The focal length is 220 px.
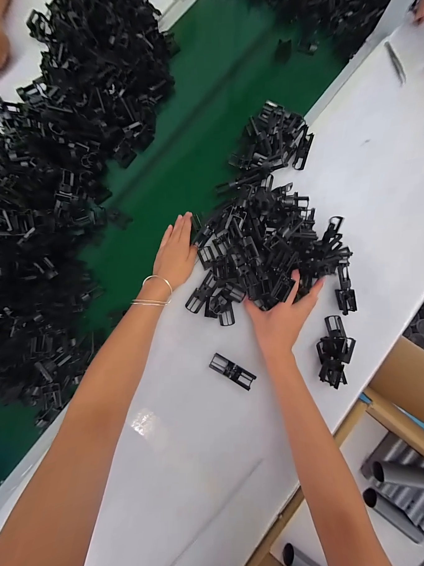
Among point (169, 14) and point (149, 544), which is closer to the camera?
point (149, 544)

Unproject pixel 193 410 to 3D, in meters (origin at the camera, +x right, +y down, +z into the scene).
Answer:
(-0.035, 0.247, 0.427)

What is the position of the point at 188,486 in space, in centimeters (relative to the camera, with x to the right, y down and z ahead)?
(-4.0, 35.3, 38.3)

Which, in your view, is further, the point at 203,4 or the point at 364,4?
the point at 203,4

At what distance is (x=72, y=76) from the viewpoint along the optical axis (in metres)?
0.448

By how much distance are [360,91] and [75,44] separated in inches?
24.79

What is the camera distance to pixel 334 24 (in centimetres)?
51.4

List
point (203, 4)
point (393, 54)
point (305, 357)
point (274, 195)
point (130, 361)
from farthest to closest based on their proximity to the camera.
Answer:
1. point (203, 4)
2. point (393, 54)
3. point (305, 357)
4. point (274, 195)
5. point (130, 361)

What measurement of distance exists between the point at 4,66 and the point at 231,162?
23.35 inches

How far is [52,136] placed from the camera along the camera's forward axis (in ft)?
1.467

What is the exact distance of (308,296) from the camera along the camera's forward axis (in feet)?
1.301

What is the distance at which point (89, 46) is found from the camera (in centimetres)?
47.1

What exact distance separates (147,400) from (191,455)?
0.127 m

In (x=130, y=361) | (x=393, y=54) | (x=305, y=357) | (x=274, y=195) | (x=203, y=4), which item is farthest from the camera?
(x=203, y=4)

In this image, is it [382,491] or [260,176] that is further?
[382,491]

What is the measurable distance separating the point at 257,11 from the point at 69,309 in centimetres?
85.1

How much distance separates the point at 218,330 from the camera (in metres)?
0.457

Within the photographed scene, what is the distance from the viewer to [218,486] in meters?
0.391

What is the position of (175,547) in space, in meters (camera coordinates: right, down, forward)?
(-0.057, 0.414, 0.346)

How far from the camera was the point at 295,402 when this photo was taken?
0.360m

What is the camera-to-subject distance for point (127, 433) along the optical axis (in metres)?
0.369

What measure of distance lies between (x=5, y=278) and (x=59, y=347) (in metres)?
0.158

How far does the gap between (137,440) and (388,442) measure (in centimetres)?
60.1
